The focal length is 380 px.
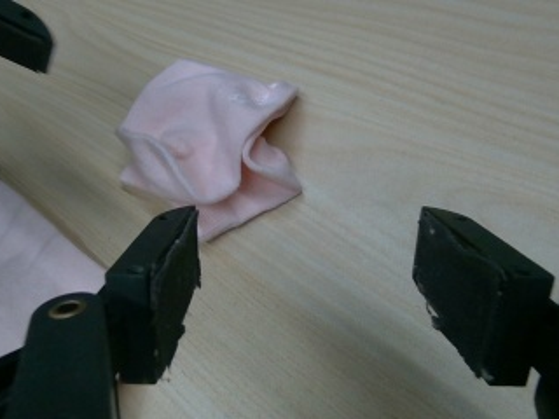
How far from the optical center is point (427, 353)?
125 millimetres

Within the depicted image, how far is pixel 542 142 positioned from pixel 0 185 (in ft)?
0.847

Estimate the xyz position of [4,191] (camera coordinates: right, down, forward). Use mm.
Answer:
(-145, -10, 197)

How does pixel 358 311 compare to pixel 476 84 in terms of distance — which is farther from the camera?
pixel 476 84

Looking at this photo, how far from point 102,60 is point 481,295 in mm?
258

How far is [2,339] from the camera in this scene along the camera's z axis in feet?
0.529

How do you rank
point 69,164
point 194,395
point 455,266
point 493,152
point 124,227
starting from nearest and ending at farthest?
point 455,266 < point 194,395 < point 493,152 < point 124,227 < point 69,164

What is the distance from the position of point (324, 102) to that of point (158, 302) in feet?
0.477

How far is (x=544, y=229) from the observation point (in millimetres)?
136

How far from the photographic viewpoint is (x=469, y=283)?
2.99 inches

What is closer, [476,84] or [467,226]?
[467,226]

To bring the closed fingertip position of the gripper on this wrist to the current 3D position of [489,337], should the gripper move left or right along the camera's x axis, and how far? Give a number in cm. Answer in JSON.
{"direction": "right", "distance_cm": 3.1}

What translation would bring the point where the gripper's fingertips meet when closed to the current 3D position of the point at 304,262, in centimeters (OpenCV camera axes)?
(0.3, 1.4, 3.6)

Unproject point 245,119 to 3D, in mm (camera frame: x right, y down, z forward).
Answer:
(-15, -40, 168)

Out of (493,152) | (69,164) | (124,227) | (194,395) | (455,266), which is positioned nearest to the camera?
(455,266)

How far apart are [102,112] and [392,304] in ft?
0.622

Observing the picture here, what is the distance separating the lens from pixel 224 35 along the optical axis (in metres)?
0.229

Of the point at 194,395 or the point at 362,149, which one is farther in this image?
the point at 362,149

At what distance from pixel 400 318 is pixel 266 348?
4.9 centimetres

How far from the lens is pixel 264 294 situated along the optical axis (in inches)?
5.76

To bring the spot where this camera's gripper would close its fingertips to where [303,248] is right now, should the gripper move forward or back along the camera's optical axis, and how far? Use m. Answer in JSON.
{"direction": "forward", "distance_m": 0.039}

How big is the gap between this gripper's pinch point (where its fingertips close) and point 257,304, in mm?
47

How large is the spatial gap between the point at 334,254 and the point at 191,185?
70 mm

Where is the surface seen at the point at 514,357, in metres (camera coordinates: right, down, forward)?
(0.043, 0.027, 0.069)

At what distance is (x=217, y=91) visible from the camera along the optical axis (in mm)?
184

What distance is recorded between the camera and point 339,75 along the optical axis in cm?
19.3

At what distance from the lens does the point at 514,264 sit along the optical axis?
0.069 meters
